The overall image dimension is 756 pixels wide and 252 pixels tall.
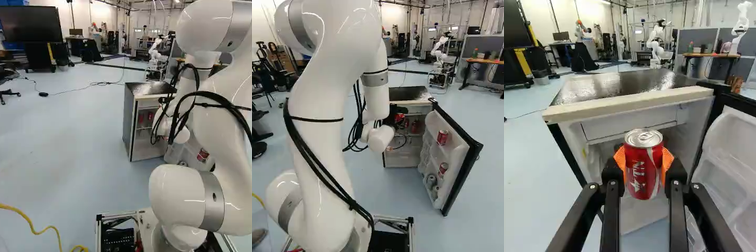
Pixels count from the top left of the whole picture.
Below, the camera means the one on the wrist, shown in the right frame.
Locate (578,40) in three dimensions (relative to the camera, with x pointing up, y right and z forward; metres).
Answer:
(3.254, -1.912, 5.154)

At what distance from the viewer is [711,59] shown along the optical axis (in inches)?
106.04

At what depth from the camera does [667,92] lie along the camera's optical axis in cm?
33.6

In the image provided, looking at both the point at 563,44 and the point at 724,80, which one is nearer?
the point at 724,80

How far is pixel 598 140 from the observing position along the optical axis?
0.44m

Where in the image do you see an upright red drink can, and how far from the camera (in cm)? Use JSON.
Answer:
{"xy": [643, 170], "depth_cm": 16.5}

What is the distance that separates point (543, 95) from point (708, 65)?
3784 millimetres

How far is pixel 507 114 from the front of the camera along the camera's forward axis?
2262 mm

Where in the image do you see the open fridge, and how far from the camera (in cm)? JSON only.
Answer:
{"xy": [630, 107], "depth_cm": 31.0}

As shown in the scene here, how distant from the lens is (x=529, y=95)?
122.31 inches

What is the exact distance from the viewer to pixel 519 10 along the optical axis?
259.8cm

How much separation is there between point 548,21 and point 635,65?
363.5 cm

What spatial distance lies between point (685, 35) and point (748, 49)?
1.32 m

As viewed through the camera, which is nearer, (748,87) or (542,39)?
(748,87)

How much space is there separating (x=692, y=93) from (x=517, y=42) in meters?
3.88

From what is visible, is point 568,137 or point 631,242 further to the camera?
point 631,242

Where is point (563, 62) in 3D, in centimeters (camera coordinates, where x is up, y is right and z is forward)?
(293.7, -305.4, 633.5)

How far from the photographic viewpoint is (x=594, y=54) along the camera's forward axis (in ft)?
22.23

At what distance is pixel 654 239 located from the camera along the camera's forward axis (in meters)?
0.63

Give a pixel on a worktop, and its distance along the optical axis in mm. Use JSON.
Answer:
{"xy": [703, 55], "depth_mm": 2385}
